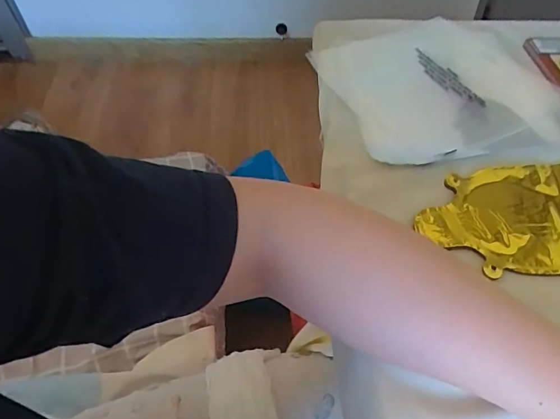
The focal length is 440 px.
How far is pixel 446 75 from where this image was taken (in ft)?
1.646

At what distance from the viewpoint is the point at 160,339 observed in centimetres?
66.1

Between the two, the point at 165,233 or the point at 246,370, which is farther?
the point at 246,370

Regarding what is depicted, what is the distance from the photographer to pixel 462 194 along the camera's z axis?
36.6 centimetres

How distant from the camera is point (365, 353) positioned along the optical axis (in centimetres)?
28.2

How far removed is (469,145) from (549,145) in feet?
0.282

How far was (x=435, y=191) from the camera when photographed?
0.387m

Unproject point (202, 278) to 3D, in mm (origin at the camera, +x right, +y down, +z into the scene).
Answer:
(-44, 42, 270)

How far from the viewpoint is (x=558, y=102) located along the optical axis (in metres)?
0.437

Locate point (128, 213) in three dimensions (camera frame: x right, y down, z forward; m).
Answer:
(-0.079, 0.003, 0.251)

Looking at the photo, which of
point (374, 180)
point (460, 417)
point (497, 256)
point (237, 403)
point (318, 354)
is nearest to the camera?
point (460, 417)

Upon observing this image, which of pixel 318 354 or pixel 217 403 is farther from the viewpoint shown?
pixel 318 354

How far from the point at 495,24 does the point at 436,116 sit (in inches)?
9.93

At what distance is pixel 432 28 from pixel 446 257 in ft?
1.264

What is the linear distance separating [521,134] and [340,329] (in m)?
0.289

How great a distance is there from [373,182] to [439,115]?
0.453 feet

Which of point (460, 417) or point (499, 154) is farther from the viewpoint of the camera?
point (499, 154)

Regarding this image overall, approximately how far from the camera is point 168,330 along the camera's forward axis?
665mm

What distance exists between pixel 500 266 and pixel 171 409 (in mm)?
358

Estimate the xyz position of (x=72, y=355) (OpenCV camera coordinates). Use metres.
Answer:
(-0.274, 0.199, 0.633)

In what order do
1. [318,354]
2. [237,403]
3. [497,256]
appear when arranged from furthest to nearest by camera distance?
[318,354] > [237,403] > [497,256]

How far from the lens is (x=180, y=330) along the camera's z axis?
66.2 centimetres

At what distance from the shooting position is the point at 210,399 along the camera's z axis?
0.476 metres
